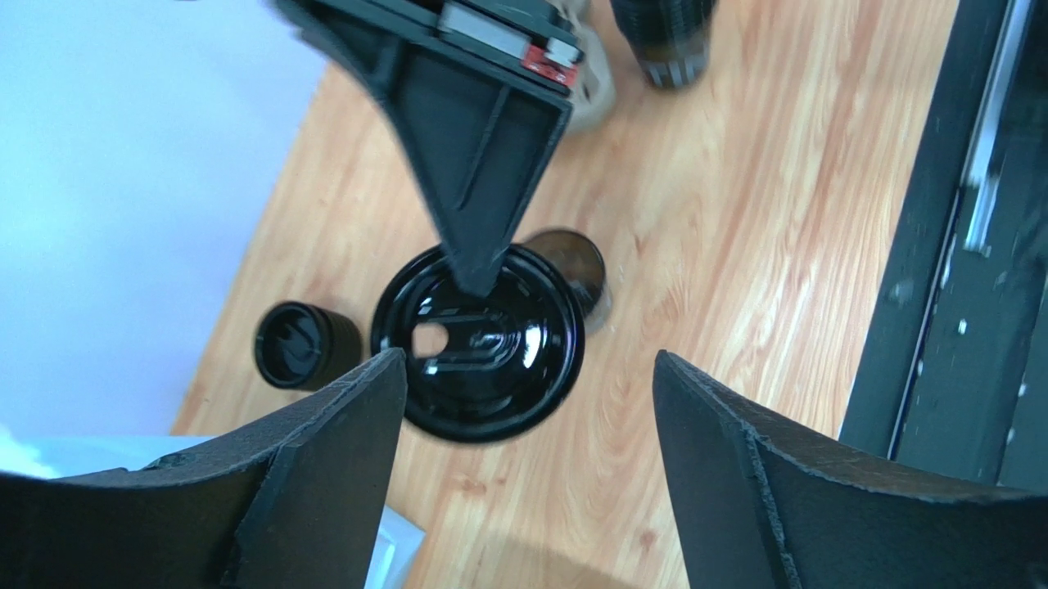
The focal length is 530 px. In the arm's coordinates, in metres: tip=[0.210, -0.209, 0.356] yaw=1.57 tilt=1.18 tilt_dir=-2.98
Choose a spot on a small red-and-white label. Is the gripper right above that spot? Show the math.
Small red-and-white label: at (536, 54)
Where the gripper would land: (679, 423)
Gap right in the image ≈ 0.002 m
Gap up in the image ≈ 0.105 m
Image right, in the arm's axes = (cos(yaw), sin(yaw)) = (cos(1.57), sin(1.57)) = (0.001, 1.000)
Image up, in the arm's axes = (-sin(yaw), cos(yaw)) = (-1.000, 0.001)
Move = gap right × image right + gap up × image up = 0.002 × (0.001, 1.000) + 0.105 × (-1.000, 0.001) = (-0.105, 0.002) m
New position = tip + move = (0.210, -0.209) + (-0.105, 0.002) = (0.105, -0.207) m
Length of the move = √((-0.105)² + 0.002²) = 0.105 m
Lined up (within 0.02 m)? 0.105 ≥ 0.02, so no
